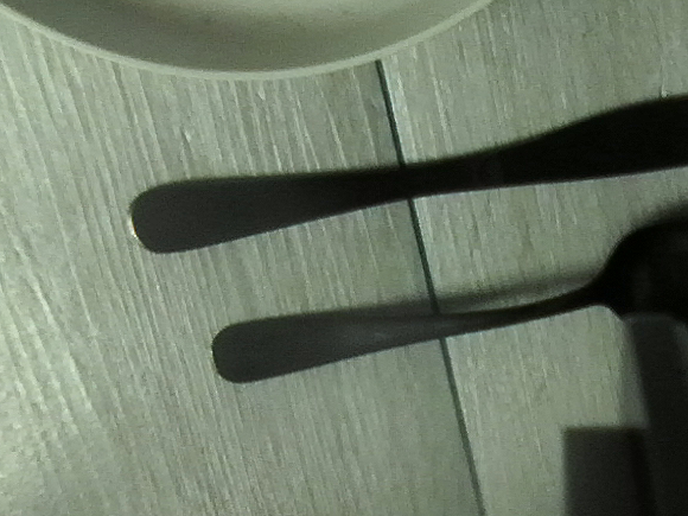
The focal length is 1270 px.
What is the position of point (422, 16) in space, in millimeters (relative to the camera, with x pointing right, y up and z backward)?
(24, 71, -382)

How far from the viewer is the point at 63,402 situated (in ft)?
1.475

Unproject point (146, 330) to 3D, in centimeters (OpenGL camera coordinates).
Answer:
(-6.4, -2.5, -43.9)

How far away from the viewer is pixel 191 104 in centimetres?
41.6

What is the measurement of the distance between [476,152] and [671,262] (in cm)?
7.2

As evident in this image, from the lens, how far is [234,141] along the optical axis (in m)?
0.418

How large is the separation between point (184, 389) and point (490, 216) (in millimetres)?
120

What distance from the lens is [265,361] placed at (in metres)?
0.438

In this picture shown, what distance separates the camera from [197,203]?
423mm

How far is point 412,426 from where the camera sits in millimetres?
439

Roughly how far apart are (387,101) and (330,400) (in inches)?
4.10

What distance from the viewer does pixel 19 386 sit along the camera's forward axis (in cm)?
44.9

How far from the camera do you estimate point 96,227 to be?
0.430 m

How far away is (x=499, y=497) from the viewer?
1.458ft

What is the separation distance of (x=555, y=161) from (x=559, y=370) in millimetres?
73

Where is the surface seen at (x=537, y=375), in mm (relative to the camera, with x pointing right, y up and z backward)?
(66, -40, -430)
